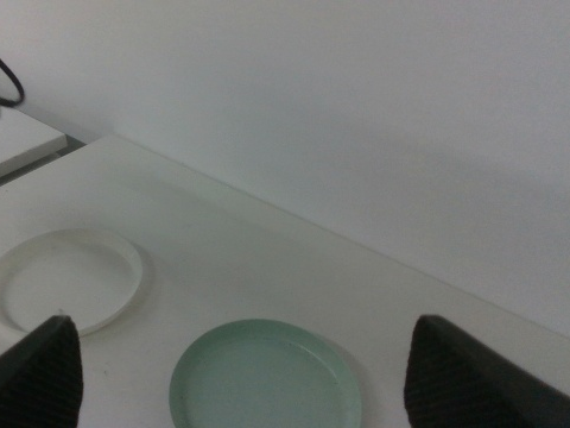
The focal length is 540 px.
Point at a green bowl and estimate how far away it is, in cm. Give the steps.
Position in the image: (266, 386)
Opposite edges: (172, 373), (354, 373)
Size in pixels = 354 - 172 = 182 px
Real size ≈ 18.6 cm
Distance from the camera = focal length · real size / size in pixels = 540 · 18.6 / 182 = 55.2 cm
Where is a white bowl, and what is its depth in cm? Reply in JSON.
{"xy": [63, 282], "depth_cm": 66.4}
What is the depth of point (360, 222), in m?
0.727
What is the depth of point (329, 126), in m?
0.687
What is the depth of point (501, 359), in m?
0.096
